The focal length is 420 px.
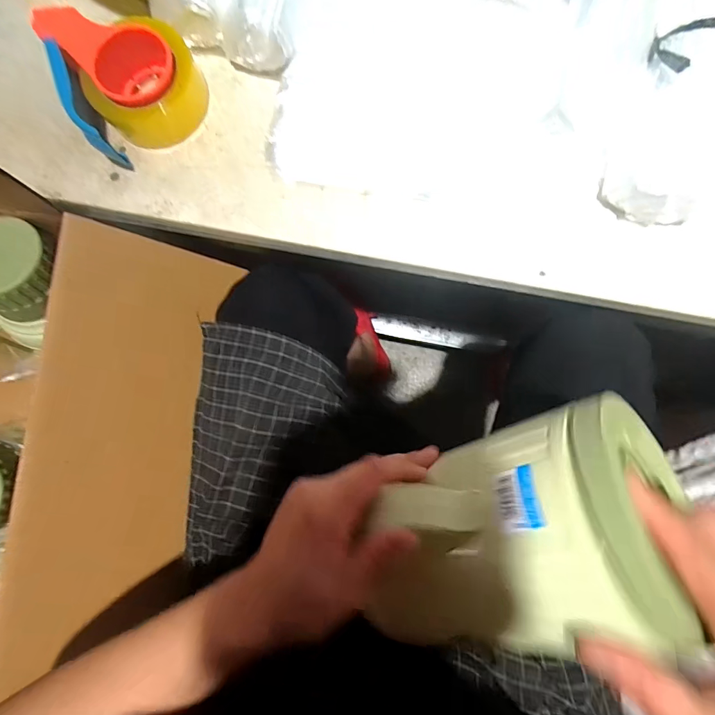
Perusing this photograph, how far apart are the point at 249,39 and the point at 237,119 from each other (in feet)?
0.243

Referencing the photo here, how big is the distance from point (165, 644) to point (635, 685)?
0.262m

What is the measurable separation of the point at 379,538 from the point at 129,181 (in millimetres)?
439

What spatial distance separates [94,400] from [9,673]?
24.7cm

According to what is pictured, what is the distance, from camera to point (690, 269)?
1.394 feet

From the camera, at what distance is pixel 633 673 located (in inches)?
7.82

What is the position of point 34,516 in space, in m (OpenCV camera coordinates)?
(-0.287, 0.141, 0.375)

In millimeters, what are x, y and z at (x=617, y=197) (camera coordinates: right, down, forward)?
(255, -157, 411)

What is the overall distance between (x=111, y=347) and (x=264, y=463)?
0.645 ft

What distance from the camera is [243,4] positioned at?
16.13 inches

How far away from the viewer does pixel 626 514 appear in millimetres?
202

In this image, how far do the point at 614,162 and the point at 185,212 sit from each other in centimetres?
44.1

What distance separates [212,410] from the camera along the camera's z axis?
1.323ft

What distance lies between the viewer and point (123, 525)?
44.6 centimetres

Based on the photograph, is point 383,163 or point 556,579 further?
point 383,163

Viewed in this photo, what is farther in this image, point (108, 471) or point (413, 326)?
point (413, 326)

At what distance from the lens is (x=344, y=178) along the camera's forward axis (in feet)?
1.447

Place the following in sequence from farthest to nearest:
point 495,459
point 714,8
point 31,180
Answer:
point 31,180
point 714,8
point 495,459

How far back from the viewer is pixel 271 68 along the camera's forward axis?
44.5 centimetres

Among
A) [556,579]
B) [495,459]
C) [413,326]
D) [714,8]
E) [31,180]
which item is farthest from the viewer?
[413,326]

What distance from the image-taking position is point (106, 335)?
0.419 metres

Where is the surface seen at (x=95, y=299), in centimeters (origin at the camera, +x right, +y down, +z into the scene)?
(-25.5, -5.7, 40.8)
